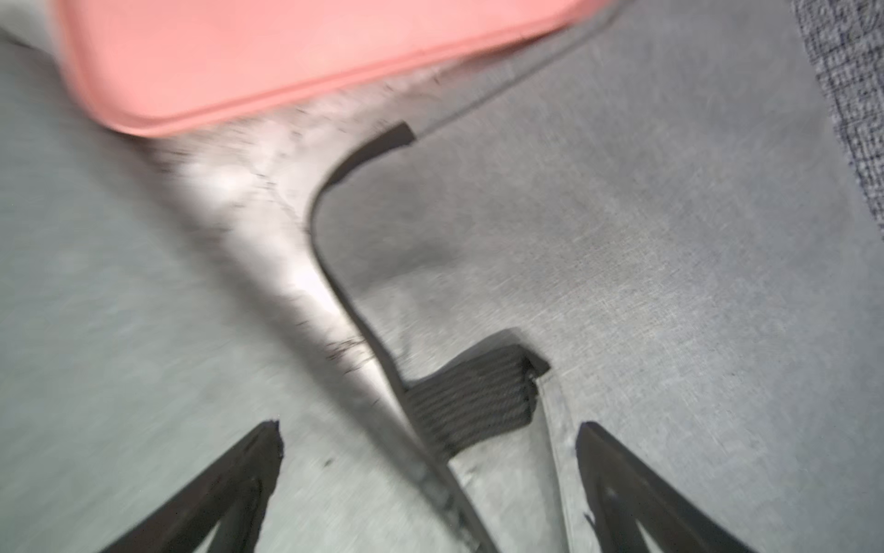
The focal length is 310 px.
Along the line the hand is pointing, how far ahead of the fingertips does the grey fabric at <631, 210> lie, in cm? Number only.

10.0

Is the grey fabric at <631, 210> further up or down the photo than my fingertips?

up

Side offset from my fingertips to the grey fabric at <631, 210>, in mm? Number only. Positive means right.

+103

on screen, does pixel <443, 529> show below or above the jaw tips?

below

